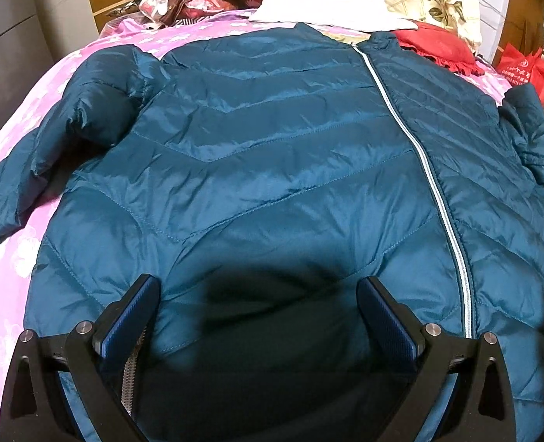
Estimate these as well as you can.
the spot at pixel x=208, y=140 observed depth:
15.3 cm
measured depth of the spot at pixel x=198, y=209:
12.3 cm
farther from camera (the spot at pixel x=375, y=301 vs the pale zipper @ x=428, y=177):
The pale zipper @ x=428, y=177
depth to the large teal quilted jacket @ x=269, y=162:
14.0 cm
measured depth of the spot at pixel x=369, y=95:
20.4 cm
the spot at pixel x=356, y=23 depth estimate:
41.7 cm
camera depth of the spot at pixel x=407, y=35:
38.0 cm
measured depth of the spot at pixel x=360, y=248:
11.7 cm
